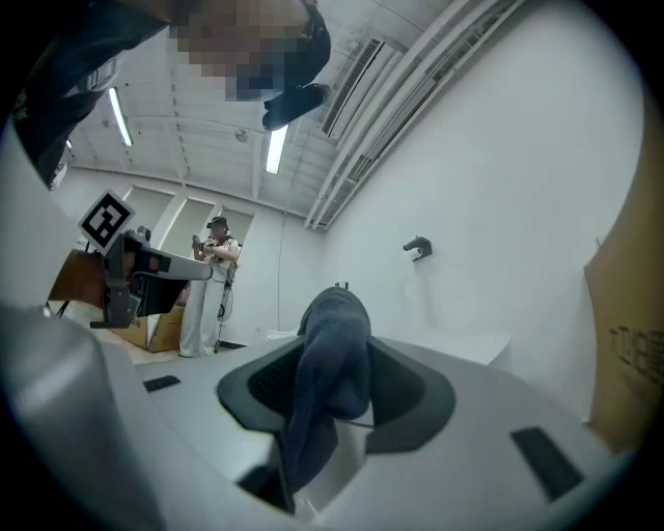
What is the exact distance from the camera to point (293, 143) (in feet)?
5.687

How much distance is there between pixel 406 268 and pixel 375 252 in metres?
0.461

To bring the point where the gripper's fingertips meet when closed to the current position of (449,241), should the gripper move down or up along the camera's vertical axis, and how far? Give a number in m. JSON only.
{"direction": "up", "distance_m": 0.182}

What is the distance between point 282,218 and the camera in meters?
3.091

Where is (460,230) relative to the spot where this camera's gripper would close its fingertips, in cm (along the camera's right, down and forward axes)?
(70.9, -23.7, 66.3)

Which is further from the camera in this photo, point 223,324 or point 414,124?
point 223,324

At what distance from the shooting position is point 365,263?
1.632 meters

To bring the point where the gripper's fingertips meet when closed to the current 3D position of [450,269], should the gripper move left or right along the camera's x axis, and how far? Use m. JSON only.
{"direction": "right", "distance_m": 0.645}

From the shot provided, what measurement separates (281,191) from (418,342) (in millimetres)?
3128

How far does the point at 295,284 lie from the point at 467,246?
99.43 inches

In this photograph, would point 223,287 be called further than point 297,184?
No

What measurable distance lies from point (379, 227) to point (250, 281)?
7.130 ft

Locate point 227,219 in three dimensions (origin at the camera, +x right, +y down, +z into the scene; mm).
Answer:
(-2201, -863, 2705)

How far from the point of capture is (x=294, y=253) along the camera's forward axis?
114.99 inches

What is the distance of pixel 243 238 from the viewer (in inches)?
107.41

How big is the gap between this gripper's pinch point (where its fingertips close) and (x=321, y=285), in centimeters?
270.6

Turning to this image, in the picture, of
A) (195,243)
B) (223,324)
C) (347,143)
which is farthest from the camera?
(223,324)

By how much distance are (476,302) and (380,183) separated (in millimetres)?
1602

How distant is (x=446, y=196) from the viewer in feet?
2.903

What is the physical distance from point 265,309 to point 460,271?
2.570 metres

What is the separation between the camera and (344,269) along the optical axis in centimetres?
206.7

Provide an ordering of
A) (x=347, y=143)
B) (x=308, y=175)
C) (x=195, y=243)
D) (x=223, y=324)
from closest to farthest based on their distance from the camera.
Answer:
(x=195, y=243)
(x=347, y=143)
(x=223, y=324)
(x=308, y=175)

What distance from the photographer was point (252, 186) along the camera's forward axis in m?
2.436

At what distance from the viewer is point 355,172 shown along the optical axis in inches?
80.96

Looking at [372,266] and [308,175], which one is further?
[308,175]

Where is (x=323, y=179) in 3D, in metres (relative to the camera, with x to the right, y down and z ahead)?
(-0.262, -1.427, 2.527)

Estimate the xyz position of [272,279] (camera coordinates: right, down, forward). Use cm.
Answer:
(-113.6, 29.0, 258.5)
